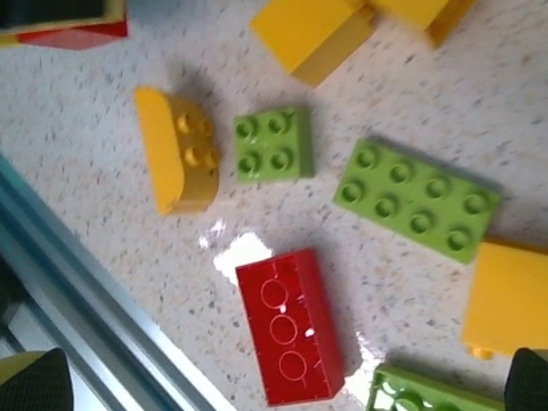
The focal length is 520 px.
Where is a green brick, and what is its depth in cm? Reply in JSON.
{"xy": [401, 192], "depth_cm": 22.0}
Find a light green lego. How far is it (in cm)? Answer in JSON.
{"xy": [273, 145], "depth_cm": 23.5}
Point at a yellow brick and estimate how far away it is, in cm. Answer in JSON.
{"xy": [314, 21], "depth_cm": 21.5}
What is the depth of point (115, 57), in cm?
29.7
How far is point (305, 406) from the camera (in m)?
0.246
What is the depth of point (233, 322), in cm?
26.3
